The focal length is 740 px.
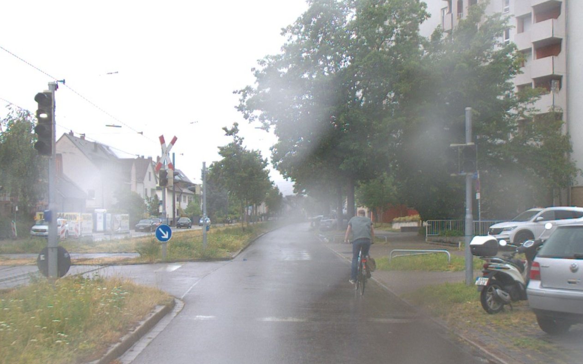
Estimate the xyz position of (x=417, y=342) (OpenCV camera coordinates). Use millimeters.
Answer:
(1619, 1961, 9468)

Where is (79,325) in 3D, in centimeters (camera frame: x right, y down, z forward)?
(-234, 151, 816)

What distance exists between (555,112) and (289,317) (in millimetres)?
45172

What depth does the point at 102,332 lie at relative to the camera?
877 centimetres

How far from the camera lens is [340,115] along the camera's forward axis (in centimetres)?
4851

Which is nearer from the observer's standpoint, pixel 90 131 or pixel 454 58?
pixel 90 131

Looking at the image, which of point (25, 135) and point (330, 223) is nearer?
point (25, 135)

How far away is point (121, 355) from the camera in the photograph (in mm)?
8074

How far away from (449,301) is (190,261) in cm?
1362

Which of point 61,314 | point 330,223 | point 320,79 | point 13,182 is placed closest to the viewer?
point 61,314

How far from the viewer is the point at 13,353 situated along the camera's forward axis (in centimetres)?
674

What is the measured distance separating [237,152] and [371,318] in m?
37.7

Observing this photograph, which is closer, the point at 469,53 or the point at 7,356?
the point at 7,356

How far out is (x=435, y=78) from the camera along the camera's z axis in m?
40.1

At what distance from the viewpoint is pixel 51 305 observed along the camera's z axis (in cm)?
876

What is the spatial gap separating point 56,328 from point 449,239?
117 ft

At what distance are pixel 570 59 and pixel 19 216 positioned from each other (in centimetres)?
4522

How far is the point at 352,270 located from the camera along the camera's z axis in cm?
1481

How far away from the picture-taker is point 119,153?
25789 millimetres

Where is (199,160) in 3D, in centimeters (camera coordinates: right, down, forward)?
(-324, -71, 2619)

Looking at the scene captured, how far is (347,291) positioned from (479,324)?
4416 millimetres

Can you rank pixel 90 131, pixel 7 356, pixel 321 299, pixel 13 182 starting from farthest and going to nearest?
pixel 13 182 > pixel 90 131 > pixel 321 299 > pixel 7 356

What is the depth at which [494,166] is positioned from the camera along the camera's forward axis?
153ft
